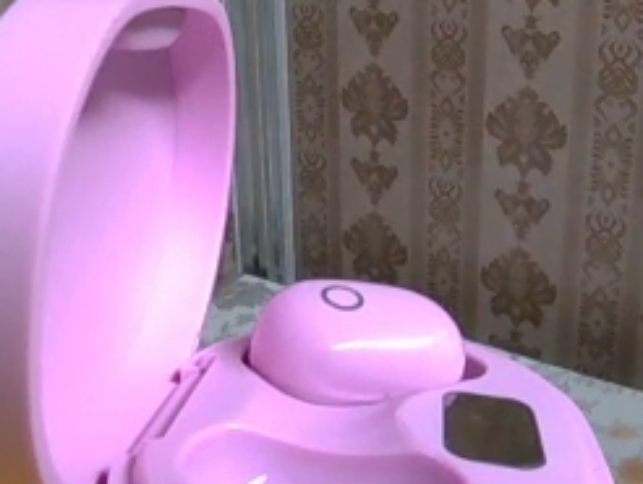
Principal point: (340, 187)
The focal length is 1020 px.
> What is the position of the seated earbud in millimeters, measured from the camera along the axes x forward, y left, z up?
(94, -1, -14)
